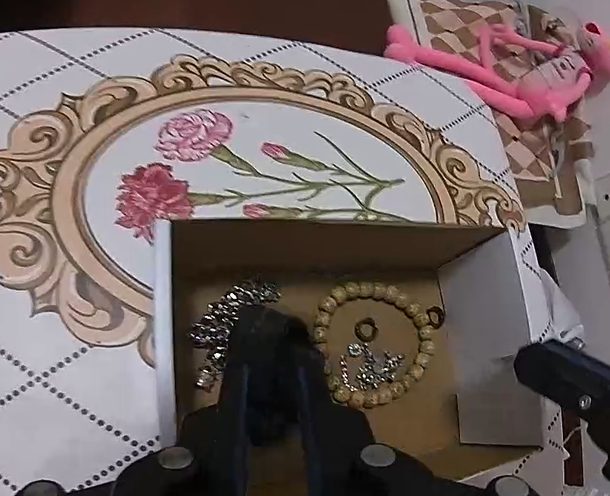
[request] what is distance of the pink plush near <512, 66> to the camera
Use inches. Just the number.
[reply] 30.9
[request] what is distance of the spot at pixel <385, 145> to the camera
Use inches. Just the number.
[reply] 11.9
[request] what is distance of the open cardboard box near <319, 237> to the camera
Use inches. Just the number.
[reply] 7.8
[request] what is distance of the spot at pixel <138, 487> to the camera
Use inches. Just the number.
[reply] 2.6
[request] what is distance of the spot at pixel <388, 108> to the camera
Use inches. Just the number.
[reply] 12.5
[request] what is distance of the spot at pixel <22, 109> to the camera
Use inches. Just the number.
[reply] 8.8
